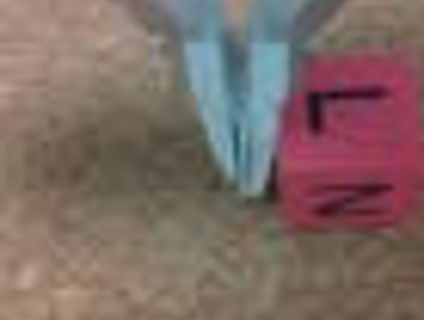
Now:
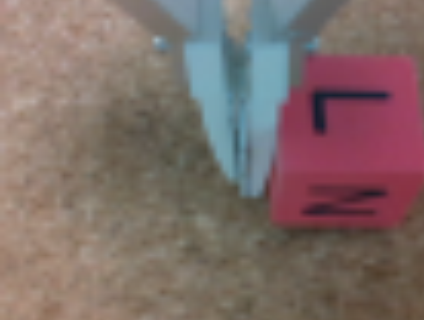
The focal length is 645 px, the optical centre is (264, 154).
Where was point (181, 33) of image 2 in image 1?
moved
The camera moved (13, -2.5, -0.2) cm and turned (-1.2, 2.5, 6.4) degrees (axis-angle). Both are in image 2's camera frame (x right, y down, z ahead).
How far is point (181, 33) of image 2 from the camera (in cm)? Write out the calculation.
In image 1: it moved, so can't triangulate
Estimated depth ≈ 14.4 cm
